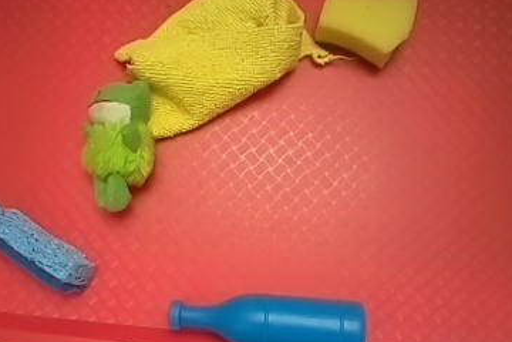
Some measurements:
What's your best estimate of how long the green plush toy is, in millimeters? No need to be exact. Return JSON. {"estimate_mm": 77}
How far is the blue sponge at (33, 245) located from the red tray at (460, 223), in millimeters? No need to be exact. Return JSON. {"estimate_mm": 264}
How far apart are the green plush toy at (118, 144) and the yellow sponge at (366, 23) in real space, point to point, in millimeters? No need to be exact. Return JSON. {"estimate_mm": 168}
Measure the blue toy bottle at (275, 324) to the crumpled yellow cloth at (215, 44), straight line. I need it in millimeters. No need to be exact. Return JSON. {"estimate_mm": 171}
